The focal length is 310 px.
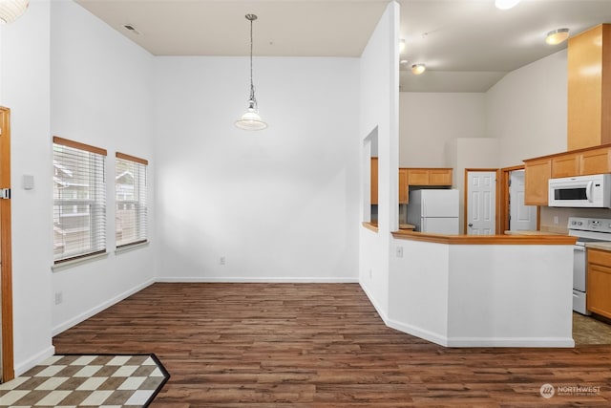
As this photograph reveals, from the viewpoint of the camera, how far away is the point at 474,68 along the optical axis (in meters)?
5.56

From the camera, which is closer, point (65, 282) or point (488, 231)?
point (65, 282)

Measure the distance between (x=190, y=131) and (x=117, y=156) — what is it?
1280mm

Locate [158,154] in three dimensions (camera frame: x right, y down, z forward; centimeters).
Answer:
(-252, -85, 523)

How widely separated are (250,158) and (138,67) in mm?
2182

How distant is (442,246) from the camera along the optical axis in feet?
9.79

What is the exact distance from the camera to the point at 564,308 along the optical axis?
9.64 ft

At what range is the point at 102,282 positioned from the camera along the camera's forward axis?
396cm

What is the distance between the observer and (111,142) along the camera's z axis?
13.7 ft

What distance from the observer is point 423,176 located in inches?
247

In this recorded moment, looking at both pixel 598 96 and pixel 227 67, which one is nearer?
pixel 598 96

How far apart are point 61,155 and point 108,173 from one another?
748 millimetres

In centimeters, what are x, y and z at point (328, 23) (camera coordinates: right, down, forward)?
(31, -240, 408)

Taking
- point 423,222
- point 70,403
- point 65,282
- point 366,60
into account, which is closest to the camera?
point 70,403

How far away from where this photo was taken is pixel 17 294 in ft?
8.20

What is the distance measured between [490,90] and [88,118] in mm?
7141

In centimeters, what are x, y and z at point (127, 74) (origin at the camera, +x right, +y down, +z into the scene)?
(-262, -191, 452)

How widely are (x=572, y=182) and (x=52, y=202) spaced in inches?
240

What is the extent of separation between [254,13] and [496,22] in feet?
10.2

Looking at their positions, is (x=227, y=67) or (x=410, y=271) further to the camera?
(x=227, y=67)

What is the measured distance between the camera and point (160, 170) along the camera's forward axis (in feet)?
17.2

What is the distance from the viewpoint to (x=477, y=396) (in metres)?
2.24

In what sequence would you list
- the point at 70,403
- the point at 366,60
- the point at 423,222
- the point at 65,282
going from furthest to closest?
1. the point at 423,222
2. the point at 366,60
3. the point at 65,282
4. the point at 70,403
